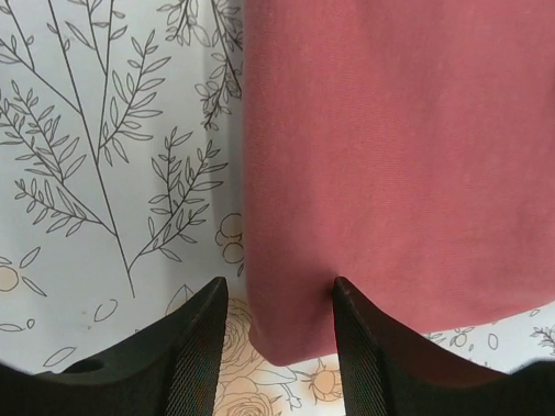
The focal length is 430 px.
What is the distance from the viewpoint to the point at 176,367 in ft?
0.256

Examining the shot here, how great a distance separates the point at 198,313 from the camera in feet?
0.348

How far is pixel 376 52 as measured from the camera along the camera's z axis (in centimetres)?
13.9

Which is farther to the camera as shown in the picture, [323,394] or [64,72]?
[323,394]

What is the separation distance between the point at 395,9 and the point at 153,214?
0.101 m

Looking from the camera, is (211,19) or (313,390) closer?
(211,19)

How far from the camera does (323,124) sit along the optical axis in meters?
0.140

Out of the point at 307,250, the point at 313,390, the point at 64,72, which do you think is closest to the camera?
the point at 64,72

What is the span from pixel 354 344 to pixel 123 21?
4.28 inches

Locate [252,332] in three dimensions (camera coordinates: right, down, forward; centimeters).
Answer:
(-1.0, 4.8, 16.4)

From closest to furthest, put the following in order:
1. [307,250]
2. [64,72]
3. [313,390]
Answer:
[64,72] < [307,250] < [313,390]

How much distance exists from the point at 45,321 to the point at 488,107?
17.3 cm

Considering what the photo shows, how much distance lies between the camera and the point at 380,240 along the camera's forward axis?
0.523 feet

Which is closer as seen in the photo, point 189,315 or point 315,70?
point 189,315

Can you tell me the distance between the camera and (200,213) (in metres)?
0.149

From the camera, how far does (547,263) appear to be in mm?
176

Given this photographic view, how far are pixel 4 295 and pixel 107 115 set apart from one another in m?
0.070

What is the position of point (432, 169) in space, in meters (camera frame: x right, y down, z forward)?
(0.056, -0.014, 0.156)

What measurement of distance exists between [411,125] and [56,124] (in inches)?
4.48

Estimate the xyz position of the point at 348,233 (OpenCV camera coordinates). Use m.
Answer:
(0.026, 0.009, 0.154)

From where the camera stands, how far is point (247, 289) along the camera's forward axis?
0.154 m

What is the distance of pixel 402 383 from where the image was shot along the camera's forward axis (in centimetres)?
6.1
